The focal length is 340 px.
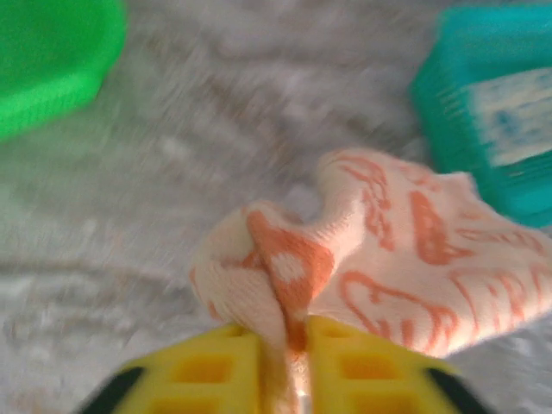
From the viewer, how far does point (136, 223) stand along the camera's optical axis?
338 mm

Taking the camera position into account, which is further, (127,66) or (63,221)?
(127,66)

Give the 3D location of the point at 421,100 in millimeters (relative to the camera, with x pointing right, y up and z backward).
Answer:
(186, 141, -443)

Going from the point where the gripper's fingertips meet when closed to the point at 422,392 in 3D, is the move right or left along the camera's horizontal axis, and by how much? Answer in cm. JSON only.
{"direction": "right", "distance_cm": 2.2}

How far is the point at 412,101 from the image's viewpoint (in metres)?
0.469

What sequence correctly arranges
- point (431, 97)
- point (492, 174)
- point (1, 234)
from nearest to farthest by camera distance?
point (1, 234), point (492, 174), point (431, 97)

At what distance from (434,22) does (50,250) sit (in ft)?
1.963

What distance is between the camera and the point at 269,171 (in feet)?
1.281

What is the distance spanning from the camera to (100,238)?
0.326m

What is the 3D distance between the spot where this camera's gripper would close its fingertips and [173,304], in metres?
0.269

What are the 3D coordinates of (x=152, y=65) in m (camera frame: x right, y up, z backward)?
(-0.143, 0.160, -0.377)

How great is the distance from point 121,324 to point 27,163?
0.178 m

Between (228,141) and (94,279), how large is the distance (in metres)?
0.196

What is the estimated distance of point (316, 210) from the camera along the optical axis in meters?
0.399

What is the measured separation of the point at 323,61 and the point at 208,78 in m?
0.157

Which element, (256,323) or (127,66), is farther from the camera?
(127,66)

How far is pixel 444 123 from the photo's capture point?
15.98 inches

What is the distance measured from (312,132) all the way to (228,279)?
0.348m

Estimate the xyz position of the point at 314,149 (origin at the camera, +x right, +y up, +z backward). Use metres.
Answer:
(0.042, 0.071, -0.413)

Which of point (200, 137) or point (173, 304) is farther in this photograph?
point (200, 137)

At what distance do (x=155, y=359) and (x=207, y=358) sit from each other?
0.011m

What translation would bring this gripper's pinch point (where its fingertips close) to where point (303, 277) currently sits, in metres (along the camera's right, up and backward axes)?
(0.005, 0.015, -0.005)

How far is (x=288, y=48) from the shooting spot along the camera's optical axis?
1.423ft

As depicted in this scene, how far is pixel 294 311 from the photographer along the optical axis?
0.090 metres

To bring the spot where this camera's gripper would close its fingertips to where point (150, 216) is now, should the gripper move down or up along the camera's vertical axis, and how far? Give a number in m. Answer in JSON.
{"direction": "up", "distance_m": 0.026}

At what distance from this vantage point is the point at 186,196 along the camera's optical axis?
0.358m

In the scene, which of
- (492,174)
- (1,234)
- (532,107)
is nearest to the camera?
(1,234)
